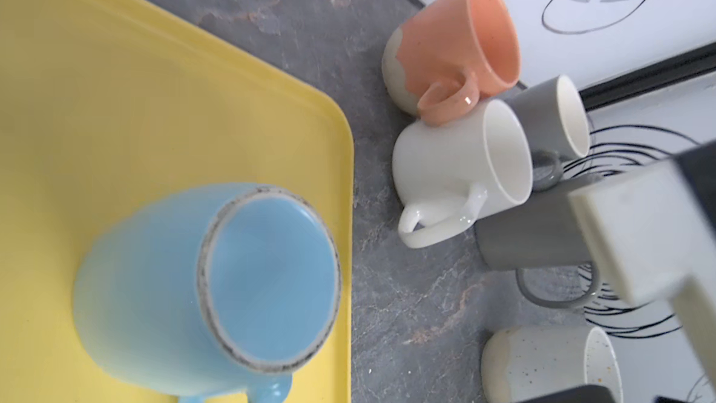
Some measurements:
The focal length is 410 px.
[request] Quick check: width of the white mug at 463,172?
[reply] around 7.6 cm
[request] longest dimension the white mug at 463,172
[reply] around 11.6 cm
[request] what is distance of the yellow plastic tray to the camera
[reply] around 17.9 cm
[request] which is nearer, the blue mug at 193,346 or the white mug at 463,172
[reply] the blue mug
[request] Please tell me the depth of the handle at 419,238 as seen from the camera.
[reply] around 31.0 cm
